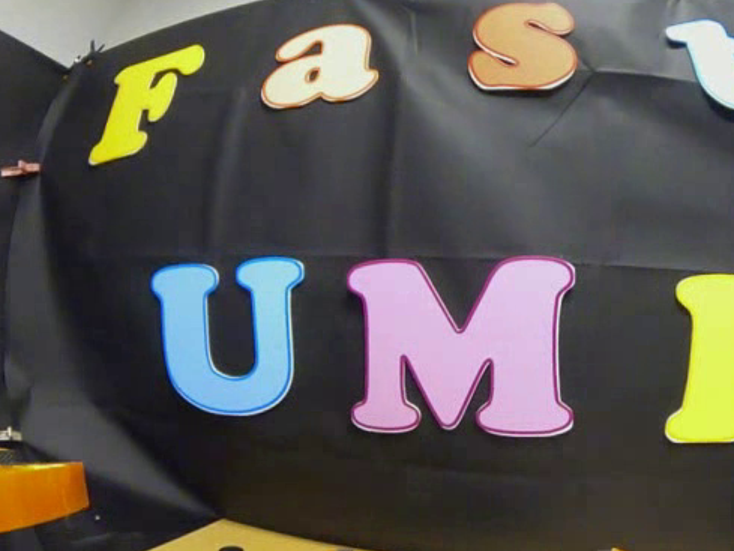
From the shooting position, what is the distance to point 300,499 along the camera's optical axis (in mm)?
824

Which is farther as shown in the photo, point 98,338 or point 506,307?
point 98,338

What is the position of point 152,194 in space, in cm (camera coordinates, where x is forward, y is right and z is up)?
(98.8, -48.4, 21.4)

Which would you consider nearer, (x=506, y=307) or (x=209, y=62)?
(x=506, y=307)

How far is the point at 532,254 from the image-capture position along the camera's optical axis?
2.335ft

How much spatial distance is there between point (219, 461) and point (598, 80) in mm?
1079

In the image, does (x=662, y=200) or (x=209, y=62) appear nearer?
(x=662, y=200)

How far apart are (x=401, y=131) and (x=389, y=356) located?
434mm

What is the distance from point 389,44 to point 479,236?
0.484 m

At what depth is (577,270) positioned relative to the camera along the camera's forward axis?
684 millimetres

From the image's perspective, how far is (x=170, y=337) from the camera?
903 mm

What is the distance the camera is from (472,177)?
75.8cm

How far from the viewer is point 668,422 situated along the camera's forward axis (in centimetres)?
59.4

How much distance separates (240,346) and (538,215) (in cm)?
57.2

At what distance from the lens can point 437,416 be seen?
0.719m

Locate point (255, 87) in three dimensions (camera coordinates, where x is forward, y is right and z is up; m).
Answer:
(0.948, -0.254, 0.457)

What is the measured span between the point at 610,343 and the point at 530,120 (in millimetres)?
442

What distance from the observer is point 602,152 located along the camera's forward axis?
2.299ft

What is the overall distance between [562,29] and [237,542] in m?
1.358

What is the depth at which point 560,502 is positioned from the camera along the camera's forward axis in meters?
0.639

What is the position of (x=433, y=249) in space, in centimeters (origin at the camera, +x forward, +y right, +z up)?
(75.9, 10.4, 4.7)
